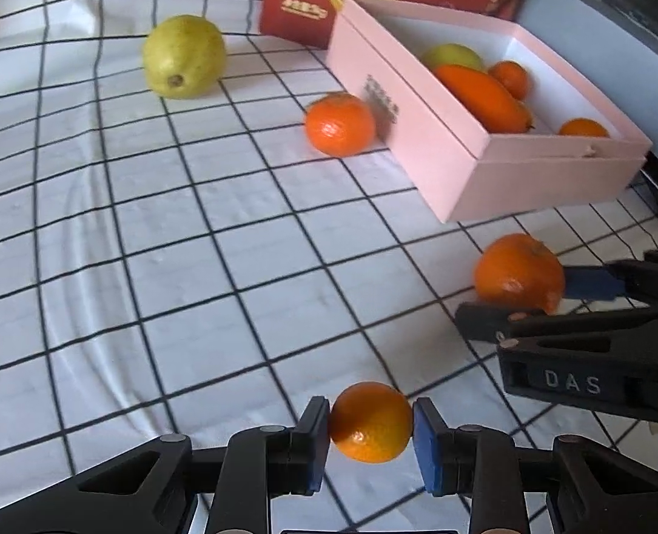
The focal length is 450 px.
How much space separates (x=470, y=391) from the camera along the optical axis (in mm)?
196

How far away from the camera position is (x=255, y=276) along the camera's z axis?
0.216m

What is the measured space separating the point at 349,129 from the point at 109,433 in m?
0.208

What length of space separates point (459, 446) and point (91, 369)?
15.0 cm

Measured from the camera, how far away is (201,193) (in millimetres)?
244

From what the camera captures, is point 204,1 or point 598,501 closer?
point 598,501

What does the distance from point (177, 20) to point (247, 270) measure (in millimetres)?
183

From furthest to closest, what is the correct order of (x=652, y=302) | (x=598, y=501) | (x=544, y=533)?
(x=652, y=302)
(x=544, y=533)
(x=598, y=501)

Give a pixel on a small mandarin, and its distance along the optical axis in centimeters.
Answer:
(370, 422), 13.1 centimeters

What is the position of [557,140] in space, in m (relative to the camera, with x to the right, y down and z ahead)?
(0.134, -0.078, 0.238)

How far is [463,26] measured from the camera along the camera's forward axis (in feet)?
1.211

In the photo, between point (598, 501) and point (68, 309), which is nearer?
point (598, 501)

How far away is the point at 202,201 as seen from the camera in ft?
0.787

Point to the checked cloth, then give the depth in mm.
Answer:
(122, 276), 201 mm

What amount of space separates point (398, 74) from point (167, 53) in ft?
0.489

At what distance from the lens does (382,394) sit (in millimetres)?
137

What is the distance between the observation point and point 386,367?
0.197 metres

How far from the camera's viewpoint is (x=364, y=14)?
29.6 centimetres

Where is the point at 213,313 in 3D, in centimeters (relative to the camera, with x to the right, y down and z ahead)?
(-5.2, 2.0, 19.9)
